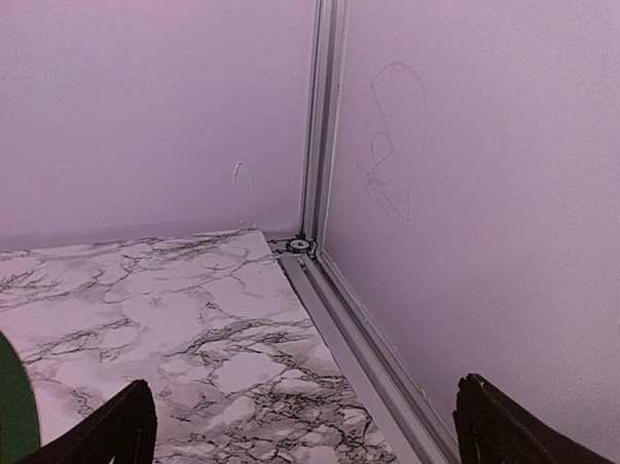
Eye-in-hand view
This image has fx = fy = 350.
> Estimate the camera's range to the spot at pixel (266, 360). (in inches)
11.2 inches
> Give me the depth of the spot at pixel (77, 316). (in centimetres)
29.8 centimetres
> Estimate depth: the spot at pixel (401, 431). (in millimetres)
242 millimetres
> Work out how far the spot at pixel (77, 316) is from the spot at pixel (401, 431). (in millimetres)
319 millimetres
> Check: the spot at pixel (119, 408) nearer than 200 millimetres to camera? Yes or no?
Yes
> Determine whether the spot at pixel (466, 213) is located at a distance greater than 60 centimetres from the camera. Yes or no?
No
